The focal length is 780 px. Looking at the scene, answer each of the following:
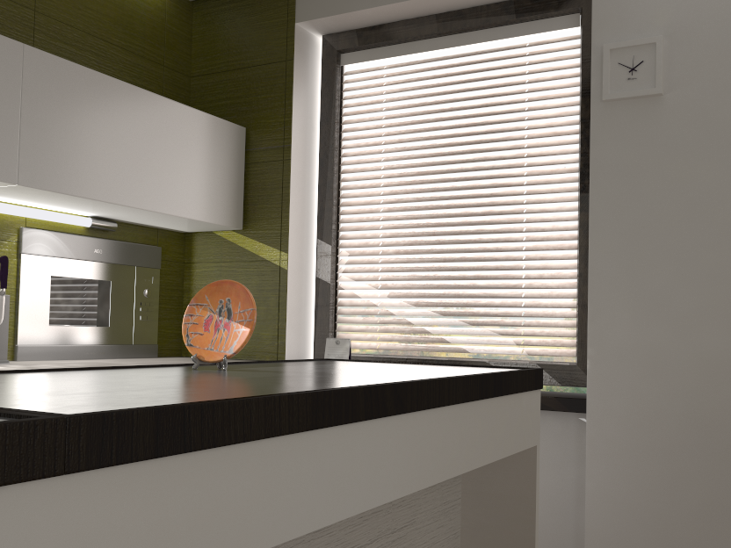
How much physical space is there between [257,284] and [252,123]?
68 cm

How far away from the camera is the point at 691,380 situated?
2.28 m

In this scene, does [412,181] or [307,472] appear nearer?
[307,472]

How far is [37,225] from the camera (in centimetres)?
282

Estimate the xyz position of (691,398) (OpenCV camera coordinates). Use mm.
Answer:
(971, 370, 2278)

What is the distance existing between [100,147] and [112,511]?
2.09 m

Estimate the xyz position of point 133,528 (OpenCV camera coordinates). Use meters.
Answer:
(-0.24, 0.26, 0.79)

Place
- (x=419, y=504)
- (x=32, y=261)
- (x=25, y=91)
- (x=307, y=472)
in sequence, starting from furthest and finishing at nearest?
(x=32, y=261) → (x=25, y=91) → (x=419, y=504) → (x=307, y=472)

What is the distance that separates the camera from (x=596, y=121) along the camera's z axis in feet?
8.16

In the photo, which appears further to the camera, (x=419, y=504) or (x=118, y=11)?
(x=118, y=11)

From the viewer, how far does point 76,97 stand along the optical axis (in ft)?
8.45

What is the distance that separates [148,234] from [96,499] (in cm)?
264

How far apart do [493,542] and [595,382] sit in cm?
68

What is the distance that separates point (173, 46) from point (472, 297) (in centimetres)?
170

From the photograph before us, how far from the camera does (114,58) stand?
315cm

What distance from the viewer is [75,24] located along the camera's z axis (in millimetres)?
2988

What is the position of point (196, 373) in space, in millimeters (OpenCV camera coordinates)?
(-324, 191, 1498)

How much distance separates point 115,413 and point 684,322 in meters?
1.95

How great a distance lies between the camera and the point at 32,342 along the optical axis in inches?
110

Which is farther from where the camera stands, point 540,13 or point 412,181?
point 412,181

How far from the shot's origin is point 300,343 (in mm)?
3251

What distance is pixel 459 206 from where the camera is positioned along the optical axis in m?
3.03

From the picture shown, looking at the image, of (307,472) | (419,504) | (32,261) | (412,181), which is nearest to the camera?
(307,472)
